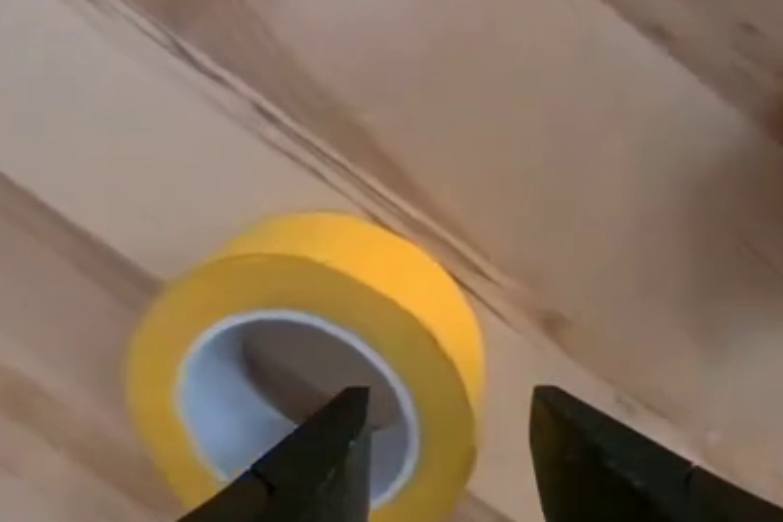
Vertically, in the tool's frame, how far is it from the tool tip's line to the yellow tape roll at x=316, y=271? Estimate: 1.0 inches up.
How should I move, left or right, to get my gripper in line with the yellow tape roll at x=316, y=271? I'm going with left.
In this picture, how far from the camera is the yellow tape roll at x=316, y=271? Maybe 4.0 inches.
